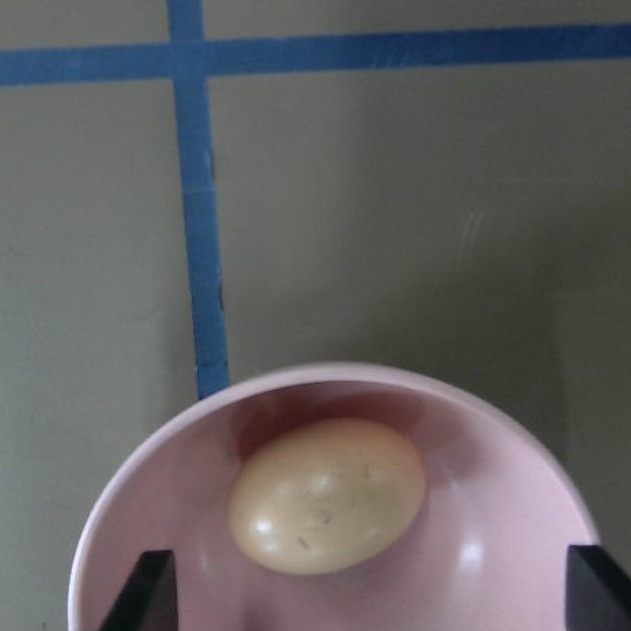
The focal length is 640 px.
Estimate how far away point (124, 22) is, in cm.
18.5
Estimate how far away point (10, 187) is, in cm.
19.4
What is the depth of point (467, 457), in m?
0.188
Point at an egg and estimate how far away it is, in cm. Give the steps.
Location: (332, 490)
Endpoints: (229, 528), (423, 464)
Size in pixels = √((423 - 229)² + (528 - 464)²) = 204 px
Real size ≈ 6.0 cm
Depth = focal length · real size / size in pixels = 640 · 6.0 / 204 = 18.8 cm
